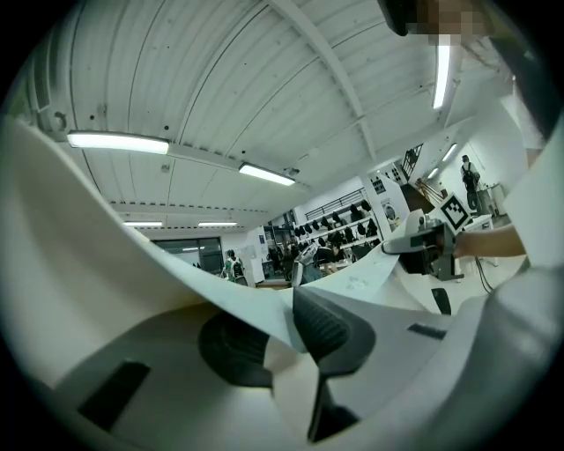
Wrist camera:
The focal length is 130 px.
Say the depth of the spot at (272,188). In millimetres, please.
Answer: 3391
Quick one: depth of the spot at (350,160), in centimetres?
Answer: 285.0
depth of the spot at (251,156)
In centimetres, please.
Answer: 210.2
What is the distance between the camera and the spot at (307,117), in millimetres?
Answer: 1573
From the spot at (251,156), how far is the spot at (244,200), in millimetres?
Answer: 1667
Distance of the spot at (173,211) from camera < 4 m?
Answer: Yes.
